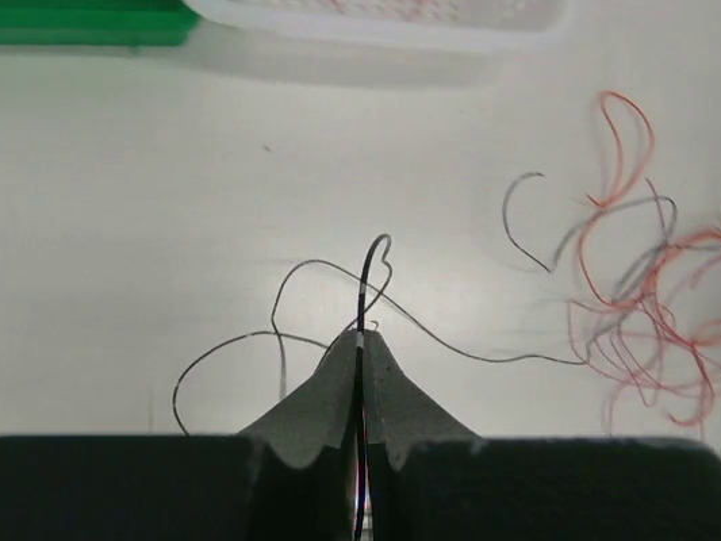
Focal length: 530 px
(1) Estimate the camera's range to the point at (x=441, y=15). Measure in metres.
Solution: 0.439 metres.
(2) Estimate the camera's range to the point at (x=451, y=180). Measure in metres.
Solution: 0.444 metres.
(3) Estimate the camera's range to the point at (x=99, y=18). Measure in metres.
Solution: 0.333 metres.
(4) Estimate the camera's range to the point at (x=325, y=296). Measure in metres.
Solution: 0.418 metres.
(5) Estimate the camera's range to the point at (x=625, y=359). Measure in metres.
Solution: 0.475 metres.
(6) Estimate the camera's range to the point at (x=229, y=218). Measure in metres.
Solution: 0.405 metres.
